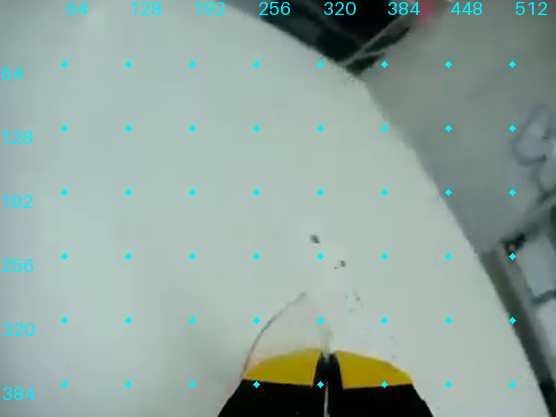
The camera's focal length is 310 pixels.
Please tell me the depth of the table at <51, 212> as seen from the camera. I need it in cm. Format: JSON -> {"estimate_cm": 12.8}
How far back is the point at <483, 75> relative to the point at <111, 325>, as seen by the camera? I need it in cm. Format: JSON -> {"estimate_cm": 165.2}
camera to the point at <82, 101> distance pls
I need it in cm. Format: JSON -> {"estimate_cm": 17.3}
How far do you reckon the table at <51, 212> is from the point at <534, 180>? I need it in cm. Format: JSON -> {"estimate_cm": 253.6}
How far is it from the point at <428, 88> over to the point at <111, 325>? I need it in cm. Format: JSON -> {"estimate_cm": 246.9}
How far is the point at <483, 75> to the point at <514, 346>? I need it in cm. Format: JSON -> {"estimate_cm": 206.8}
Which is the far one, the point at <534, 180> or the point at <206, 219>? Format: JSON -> {"estimate": "point at <534, 180>"}
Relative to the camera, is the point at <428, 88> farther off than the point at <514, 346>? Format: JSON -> {"estimate": true}
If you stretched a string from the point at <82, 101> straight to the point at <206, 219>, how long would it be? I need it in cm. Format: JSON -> {"estimate_cm": 12.2}
